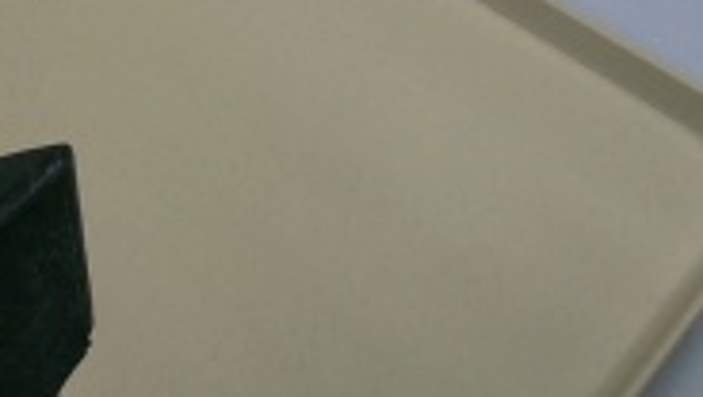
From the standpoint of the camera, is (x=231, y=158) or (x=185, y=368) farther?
(x=231, y=158)

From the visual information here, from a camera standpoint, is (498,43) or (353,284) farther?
(498,43)

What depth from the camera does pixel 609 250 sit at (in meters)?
0.221

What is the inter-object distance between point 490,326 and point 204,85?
11.7 cm

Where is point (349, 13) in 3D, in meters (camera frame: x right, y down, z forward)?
(0.000, -0.062, 0.275)

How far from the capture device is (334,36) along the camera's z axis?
0.886 feet

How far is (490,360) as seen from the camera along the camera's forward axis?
0.684 feet

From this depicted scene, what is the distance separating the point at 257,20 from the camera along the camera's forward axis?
276mm

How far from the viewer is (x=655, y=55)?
0.791 ft

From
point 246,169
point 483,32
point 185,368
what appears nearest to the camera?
point 185,368

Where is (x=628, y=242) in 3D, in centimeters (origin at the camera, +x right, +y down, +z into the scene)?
(7.5, 1.2, 22.2)

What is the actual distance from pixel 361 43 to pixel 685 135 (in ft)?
0.344

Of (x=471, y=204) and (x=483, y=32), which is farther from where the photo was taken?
(x=483, y=32)

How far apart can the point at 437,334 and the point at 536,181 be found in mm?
54

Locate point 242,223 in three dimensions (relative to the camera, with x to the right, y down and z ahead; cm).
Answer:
(-3.0, 0.6, 23.6)

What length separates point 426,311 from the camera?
217mm

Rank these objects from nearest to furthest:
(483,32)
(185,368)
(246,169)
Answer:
1. (185,368)
2. (246,169)
3. (483,32)

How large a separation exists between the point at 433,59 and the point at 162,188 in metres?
0.092

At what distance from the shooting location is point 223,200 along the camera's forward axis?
0.787 feet

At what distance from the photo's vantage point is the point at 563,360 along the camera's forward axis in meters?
0.207

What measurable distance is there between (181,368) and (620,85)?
0.150 meters

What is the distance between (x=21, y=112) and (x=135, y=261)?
69 millimetres

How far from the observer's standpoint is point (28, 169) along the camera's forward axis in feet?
0.277
